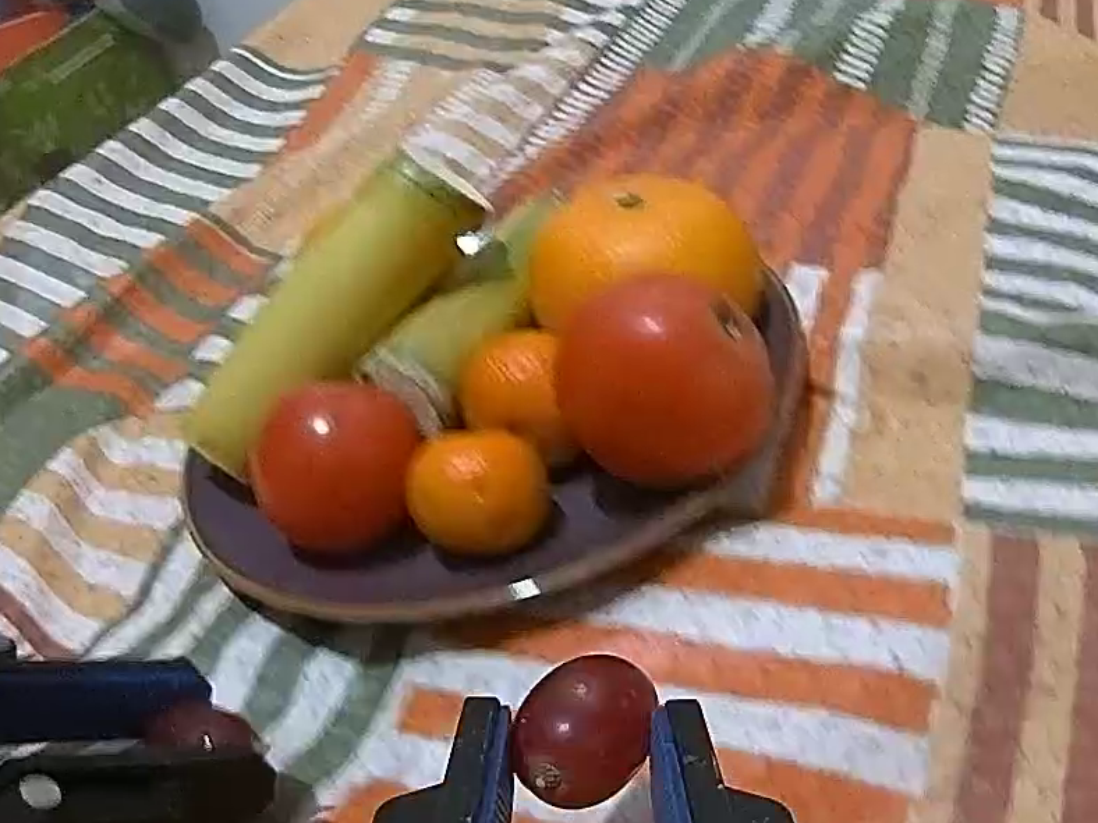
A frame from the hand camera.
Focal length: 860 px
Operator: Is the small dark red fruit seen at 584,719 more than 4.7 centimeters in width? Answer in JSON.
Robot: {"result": false}
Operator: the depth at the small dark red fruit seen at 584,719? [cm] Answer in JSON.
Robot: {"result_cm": 11.5}
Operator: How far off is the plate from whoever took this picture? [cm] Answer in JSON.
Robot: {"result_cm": 20.9}
